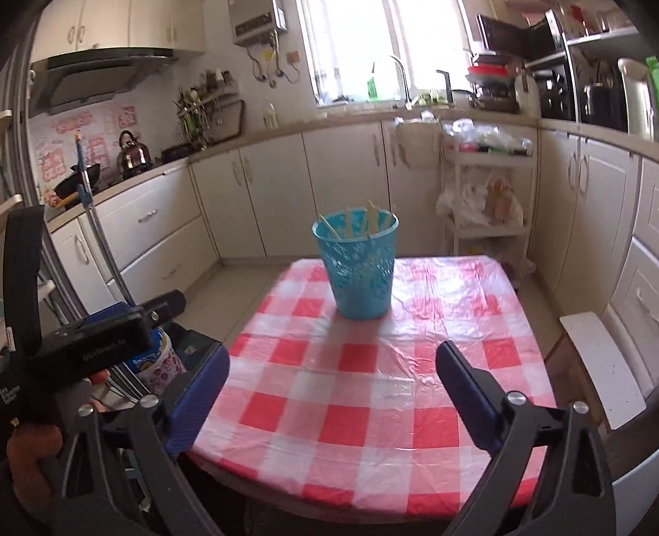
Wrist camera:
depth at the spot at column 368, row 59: 128.4 centimeters
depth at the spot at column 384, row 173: 111.3 centimeters
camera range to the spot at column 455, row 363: 9.6 centimeters
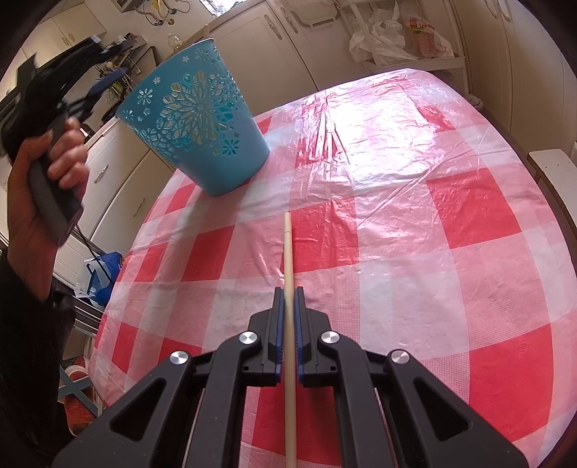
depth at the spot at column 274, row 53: 69.6 centimeters
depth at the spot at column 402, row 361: 6.1 centimeters
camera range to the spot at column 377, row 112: 20.3 centimeters
